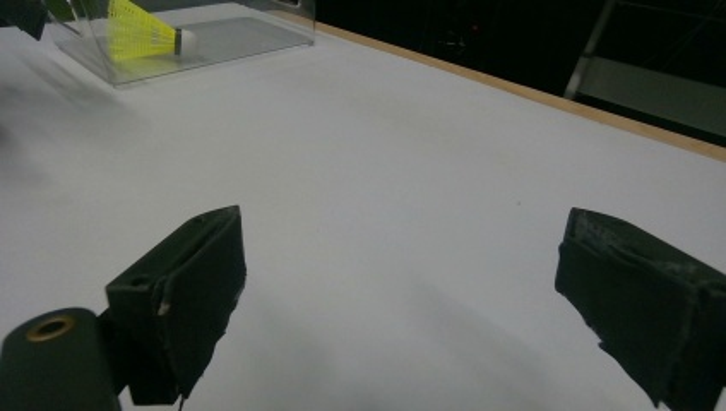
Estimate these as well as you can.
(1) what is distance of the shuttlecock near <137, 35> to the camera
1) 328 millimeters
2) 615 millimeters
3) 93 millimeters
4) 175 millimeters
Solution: 1
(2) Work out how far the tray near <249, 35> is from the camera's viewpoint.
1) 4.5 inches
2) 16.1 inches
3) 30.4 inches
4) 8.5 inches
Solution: 2
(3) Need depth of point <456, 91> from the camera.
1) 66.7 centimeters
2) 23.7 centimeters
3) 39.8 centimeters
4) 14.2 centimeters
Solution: 3
